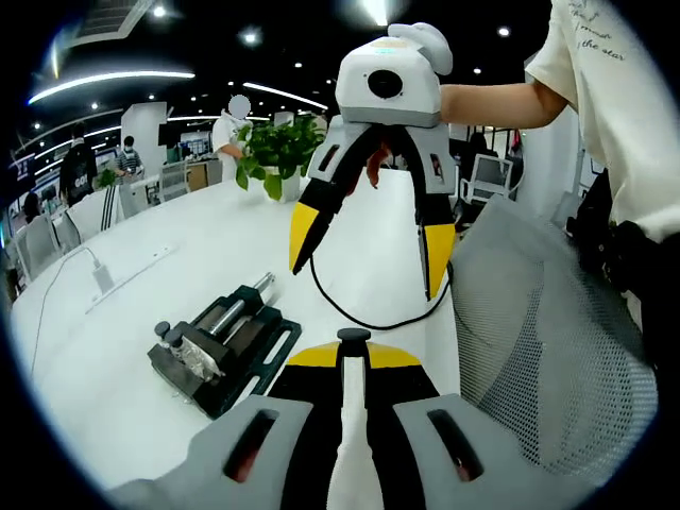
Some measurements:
Measured in 3D, the distance from point <412, 299> to point <179, 354> is 30.1 cm.
The actual distance between point <493, 290> and point <407, 234> is close to 29.6 cm.
Comparing point <412, 299> with point <512, 306>, the nearer to the camera is point <512, 306>.
The camera sees point <179, 354> at a depth of 14.4 cm.
The estimated distance from point <301, 61> to point <492, 405> is 551.1 cm.
Point <407, 234> lies at roughly 53.7 cm from the camera.
